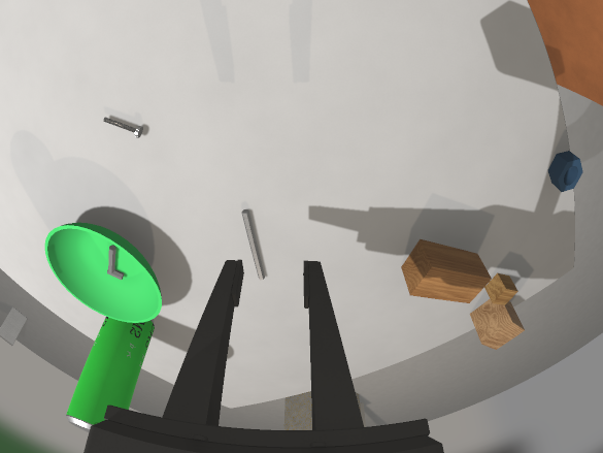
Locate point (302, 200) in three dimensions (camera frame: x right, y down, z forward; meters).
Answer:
(0.001, -0.016, 0.185)

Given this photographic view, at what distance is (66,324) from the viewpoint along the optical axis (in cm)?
189.8

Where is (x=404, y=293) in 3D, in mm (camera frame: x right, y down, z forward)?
(89, 58, 243)

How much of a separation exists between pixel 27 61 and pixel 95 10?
6.8 centimetres

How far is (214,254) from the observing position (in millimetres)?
214

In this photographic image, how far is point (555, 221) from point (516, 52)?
156 millimetres

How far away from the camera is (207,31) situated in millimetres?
122

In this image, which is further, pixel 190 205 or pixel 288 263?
pixel 288 263

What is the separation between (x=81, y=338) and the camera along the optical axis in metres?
2.028

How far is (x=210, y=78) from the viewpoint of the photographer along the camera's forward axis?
0.137 meters

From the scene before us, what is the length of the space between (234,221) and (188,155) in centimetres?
5.4

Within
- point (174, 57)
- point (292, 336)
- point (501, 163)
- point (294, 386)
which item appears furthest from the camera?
point (294, 386)

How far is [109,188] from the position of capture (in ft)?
0.582

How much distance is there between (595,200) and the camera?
111.6cm

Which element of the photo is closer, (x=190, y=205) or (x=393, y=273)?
(x=190, y=205)

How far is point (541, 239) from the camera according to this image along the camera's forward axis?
0.207m

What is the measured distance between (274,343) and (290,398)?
2.213 metres

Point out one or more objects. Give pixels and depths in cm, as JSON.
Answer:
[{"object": "nut", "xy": [561, 168], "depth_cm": 15.2}, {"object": "hex key", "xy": [112, 264], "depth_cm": 21.2}, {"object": "block", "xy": [444, 272], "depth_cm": 18.6}, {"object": "bolt", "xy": [126, 127], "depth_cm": 14.7}, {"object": "can", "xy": [109, 371], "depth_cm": 19.9}, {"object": "bowl", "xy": [90, 270], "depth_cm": 22.2}]
